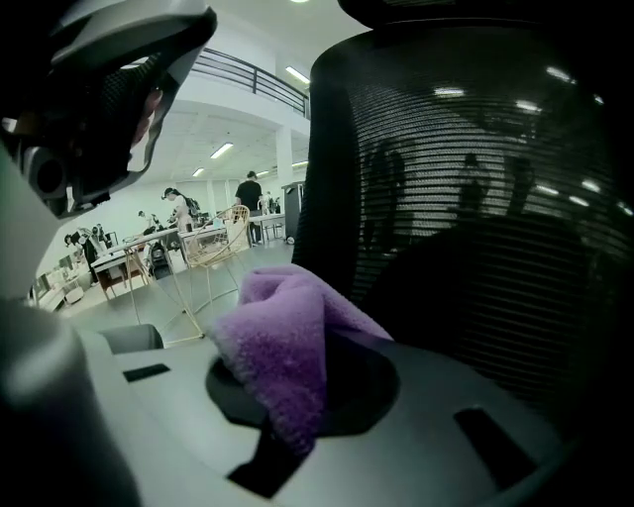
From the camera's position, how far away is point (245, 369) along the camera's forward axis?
5.7 centimetres

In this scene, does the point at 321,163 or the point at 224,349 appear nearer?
the point at 224,349

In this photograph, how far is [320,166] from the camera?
0.119 meters

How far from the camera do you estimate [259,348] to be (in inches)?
2.44

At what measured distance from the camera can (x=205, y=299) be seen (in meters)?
1.093

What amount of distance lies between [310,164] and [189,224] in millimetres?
2202

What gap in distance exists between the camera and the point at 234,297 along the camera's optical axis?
1120 millimetres

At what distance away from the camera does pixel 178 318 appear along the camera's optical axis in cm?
83.4

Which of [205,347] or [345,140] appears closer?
[345,140]

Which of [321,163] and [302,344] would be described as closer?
[302,344]

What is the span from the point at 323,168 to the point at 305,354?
13.6 cm

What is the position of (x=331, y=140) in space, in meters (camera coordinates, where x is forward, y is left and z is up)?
(0.117, -0.018, 0.103)

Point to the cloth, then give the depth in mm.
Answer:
(281,355), 64 mm

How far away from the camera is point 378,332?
3.40 inches

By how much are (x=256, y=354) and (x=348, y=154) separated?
0.159 metres

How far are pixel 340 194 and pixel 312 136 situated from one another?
69 mm

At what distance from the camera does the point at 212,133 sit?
220.7 centimetres

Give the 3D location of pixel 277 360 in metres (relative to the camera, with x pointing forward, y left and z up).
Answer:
(0.063, 0.017, -0.053)
